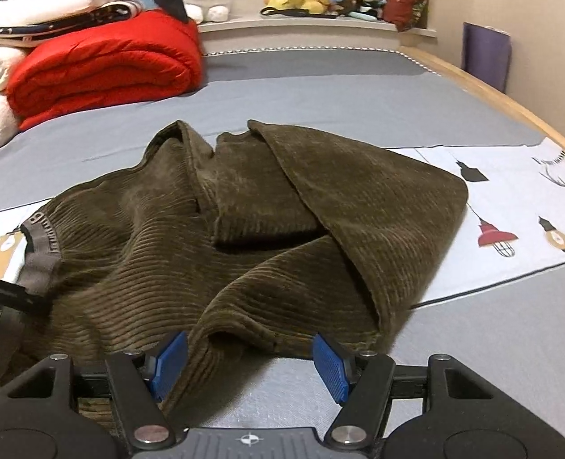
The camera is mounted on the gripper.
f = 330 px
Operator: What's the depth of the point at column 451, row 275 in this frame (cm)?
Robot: 33.7 centimeters.
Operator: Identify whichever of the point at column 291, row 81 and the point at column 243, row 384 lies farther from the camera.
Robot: The point at column 291, row 81.
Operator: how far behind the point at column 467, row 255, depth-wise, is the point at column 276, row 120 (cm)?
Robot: 29.0 centimeters.
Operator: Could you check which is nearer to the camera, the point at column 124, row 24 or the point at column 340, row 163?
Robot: The point at column 340, row 163.
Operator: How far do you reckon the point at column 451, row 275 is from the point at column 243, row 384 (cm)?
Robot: 24.9 centimeters.
